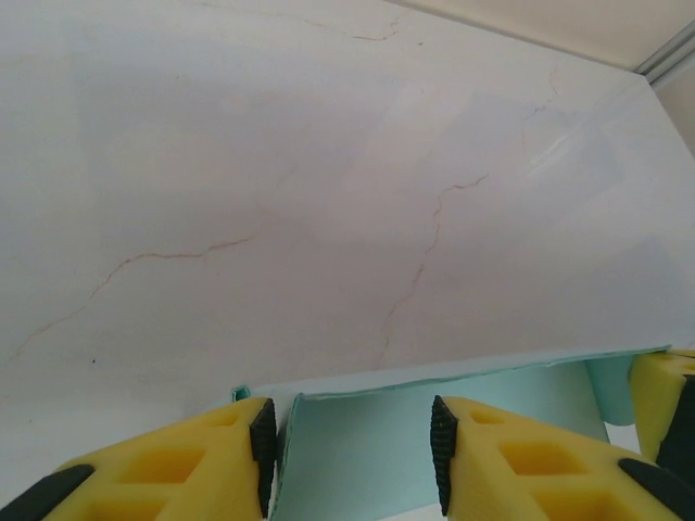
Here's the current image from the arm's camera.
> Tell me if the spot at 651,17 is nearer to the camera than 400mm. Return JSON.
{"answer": false}
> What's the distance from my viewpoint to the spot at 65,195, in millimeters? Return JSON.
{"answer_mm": 229}
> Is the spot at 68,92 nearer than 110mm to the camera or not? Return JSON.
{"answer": false}
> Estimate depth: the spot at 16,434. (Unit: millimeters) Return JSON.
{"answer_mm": 180}
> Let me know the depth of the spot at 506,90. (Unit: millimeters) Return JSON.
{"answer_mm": 462}
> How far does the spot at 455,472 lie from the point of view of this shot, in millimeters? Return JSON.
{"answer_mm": 76}
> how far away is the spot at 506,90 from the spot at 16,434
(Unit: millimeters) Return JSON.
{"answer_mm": 495}
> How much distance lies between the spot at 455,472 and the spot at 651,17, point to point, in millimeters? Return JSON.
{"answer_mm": 753}
